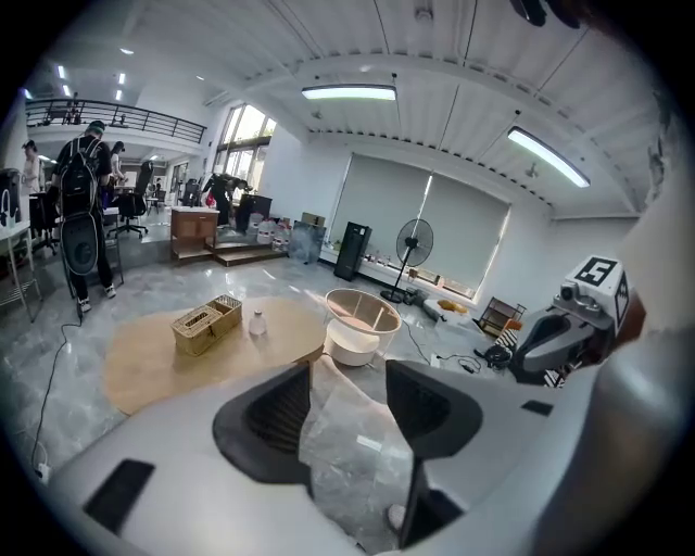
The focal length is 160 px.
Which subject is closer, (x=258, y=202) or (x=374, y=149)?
(x=374, y=149)

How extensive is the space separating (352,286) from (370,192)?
2128 mm

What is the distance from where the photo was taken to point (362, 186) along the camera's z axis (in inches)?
134.56

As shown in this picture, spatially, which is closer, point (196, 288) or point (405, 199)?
point (196, 288)

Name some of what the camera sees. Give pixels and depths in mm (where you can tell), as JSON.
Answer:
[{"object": "wooden bench", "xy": [159, 367]}, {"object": "small container", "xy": [257, 323], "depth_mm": 681}, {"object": "wicker basket", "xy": [206, 323], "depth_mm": 511}]

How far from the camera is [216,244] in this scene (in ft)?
7.753

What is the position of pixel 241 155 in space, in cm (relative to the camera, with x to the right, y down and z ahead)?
(-385.3, -440.8, 446.0)

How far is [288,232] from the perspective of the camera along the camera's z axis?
11.222ft

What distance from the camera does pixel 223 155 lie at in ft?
15.499

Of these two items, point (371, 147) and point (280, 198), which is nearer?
point (371, 147)

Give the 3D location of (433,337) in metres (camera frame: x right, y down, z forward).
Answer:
(1.189, 0.830, 2.071)

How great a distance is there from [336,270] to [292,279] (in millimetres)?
969

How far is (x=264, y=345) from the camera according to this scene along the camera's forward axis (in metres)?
0.647

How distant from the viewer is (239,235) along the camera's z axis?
3.018m

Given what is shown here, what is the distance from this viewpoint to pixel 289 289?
2204 mm

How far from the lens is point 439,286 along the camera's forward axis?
10.678 feet

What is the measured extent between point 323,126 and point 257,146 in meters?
2.984

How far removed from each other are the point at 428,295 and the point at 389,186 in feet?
8.138
